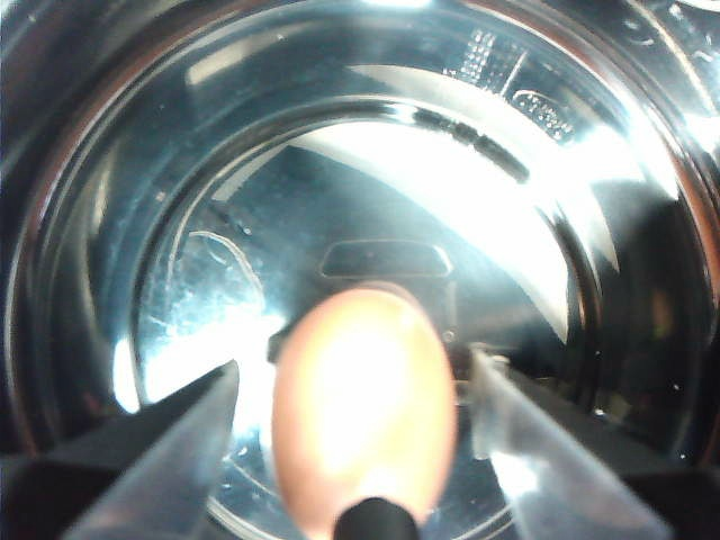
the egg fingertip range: 36 mm.
